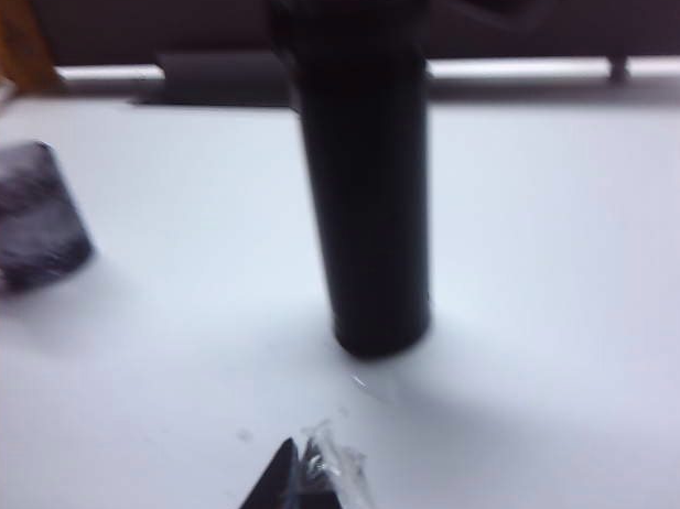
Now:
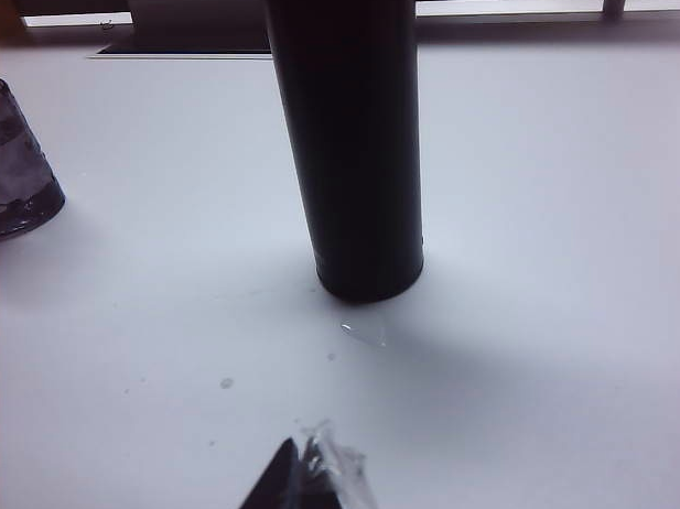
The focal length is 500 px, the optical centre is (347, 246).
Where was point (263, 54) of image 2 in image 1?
[284, 110]
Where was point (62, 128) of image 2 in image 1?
[94, 179]
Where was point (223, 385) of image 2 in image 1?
[240, 435]
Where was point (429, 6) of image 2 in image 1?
[446, 66]
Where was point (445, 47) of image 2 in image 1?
[456, 107]
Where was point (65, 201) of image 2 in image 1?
[95, 253]
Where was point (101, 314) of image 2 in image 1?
[128, 362]
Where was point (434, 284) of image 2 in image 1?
[442, 342]
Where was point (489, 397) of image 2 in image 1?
[492, 455]
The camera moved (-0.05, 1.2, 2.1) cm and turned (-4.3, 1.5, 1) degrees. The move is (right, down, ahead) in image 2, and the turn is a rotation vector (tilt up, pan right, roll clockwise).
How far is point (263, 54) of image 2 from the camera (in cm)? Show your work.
In image 1: (284, 110)
Lens distortion: small
With the camera's turn undone = (284, 110) rotated by (4.3, -1.5, -1) degrees = (266, 69)
Shift in y = 69 - 54 = 15 px
Pixels from centre = 69 - 246 = -177 px
Depth = (focal length * move down - pixels from centre * move ahead) / shift = (500 * 1.2 - (-177) * 2.1) / 15 = (600 - (-371.7)) / 15 = 971.7 / 15 = 64.8 cm
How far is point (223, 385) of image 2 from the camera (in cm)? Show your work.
In image 1: (240, 435)
Lens distortion: small
With the camera's turn undone = (240, 435) rotated by (4.3, -1.5, -1) degrees = (232, 396)
Shift in y = 396 - 385 = 11 px
Pixels from centre = 396 - 246 = 150 px
Depth = (focal length * move down - pixels from centre * move ahead) / shift = (500 * 1.2 - 150 * 2.1) / 11 = (600 - 315) / 11 = 285 / 11 = 25.9 cm
